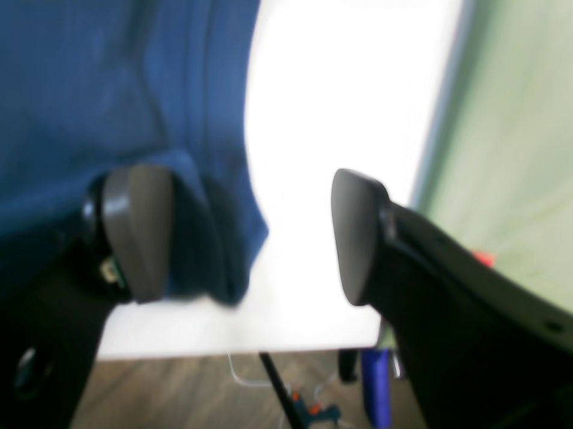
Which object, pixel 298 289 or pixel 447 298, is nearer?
pixel 447 298

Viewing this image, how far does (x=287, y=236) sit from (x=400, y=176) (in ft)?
0.220

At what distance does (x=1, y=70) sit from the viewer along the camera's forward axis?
10.2cm

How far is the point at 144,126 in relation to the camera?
12.5 centimetres

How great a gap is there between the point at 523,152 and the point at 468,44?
76mm

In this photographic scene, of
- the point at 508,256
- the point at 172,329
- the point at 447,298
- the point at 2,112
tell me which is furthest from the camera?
the point at 508,256

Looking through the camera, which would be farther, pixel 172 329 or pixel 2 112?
pixel 172 329

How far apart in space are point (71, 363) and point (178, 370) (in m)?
1.009

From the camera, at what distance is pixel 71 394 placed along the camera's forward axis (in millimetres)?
66

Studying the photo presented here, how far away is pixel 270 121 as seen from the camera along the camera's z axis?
14.4 cm

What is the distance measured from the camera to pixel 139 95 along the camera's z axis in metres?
0.121

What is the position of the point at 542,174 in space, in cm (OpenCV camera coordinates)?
(15.6, -2.5, 21.7)

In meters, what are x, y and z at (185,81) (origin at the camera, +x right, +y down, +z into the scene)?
(-0.040, -0.053, 0.126)

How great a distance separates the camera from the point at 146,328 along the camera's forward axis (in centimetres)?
14.7

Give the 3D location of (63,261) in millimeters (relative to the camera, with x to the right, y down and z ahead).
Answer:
(-48, 10, 65)

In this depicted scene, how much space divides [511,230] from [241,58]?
0.639 ft

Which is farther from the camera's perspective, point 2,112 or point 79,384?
point 2,112

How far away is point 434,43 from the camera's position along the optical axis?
163mm

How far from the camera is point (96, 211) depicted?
72 millimetres

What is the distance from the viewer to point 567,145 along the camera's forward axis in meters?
0.219

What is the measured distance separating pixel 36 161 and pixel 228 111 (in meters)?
0.077

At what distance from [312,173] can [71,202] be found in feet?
0.342

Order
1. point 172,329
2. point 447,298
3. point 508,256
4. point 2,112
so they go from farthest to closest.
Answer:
1. point 508,256
2. point 172,329
3. point 2,112
4. point 447,298
